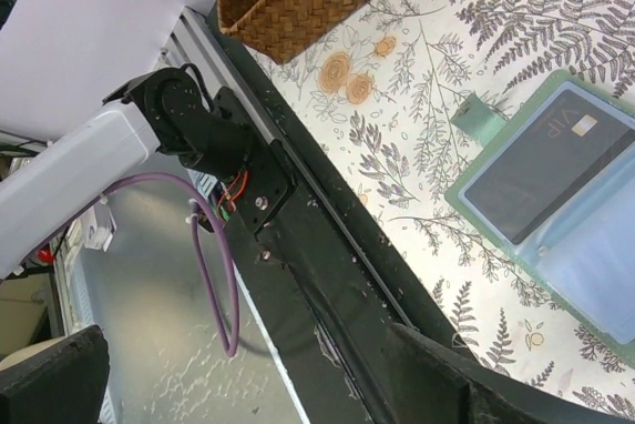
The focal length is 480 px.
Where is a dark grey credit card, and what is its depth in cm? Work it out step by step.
Pixel: (574, 138)
Endpoints: (520, 134), (577, 191)
Size in pixels = √((577 − 520)² + (191 − 134)²) = 81 px
True size ≈ 5.1 cm
Depth = focal length × true size ÷ size in pixels = 480 × 5.1 ÷ 81 = 30.2 cm
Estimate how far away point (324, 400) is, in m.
0.408
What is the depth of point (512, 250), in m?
0.302
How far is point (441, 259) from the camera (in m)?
0.347
